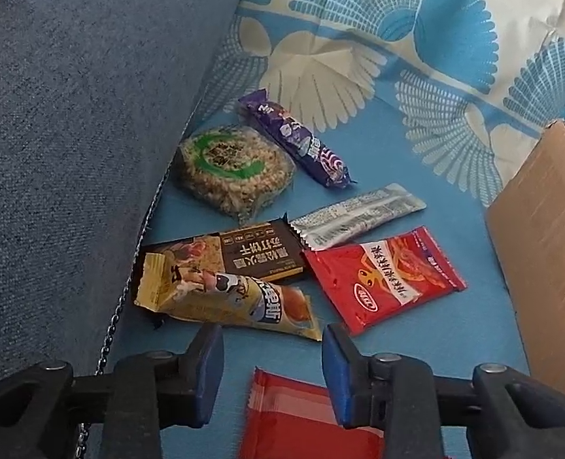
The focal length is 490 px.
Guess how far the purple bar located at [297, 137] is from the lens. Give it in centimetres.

41

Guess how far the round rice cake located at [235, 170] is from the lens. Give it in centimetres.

35

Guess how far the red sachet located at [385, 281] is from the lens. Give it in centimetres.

33

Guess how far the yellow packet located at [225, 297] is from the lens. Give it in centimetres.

25

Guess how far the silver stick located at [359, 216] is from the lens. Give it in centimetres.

38

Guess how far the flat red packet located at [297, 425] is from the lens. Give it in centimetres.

23

